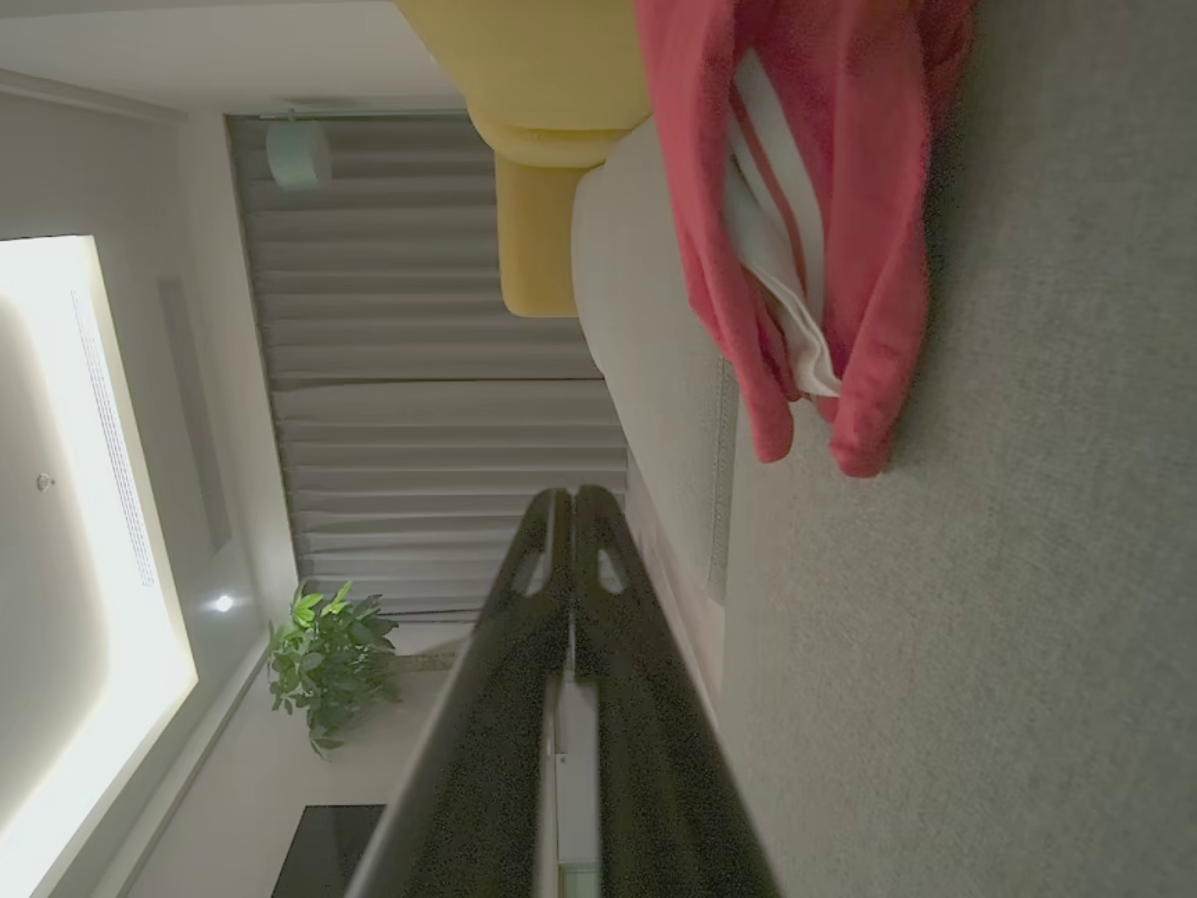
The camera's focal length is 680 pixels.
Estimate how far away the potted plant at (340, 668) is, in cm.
351.2
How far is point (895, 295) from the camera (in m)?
0.194
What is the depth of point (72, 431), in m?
2.604
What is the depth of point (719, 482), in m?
0.673
